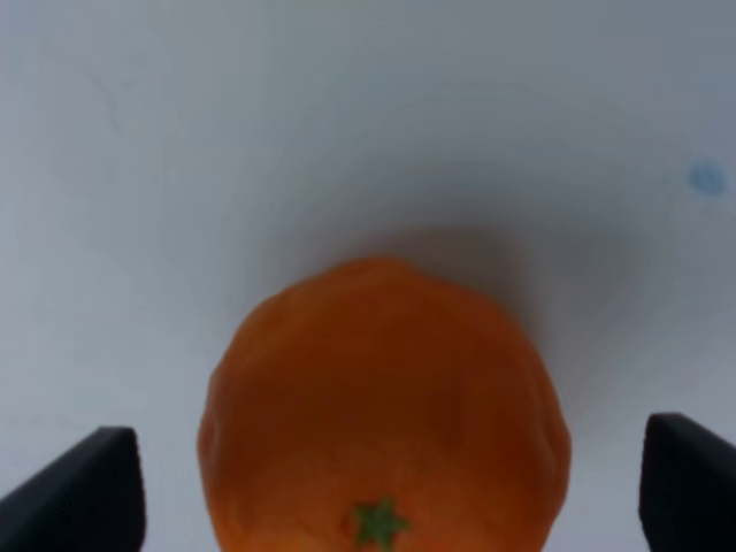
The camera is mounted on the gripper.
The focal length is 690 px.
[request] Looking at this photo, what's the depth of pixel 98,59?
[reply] Maybe 15.9 centimeters.
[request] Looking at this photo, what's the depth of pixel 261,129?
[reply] Maybe 15.9 centimeters.
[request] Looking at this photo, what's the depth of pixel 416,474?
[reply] Maybe 10.7 centimeters.
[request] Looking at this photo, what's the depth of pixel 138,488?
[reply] Maybe 11.8 centimeters.
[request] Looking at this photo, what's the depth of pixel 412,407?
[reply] Maybe 11.0 centimeters.
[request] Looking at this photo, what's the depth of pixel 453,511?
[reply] Maybe 10.7 centimeters.
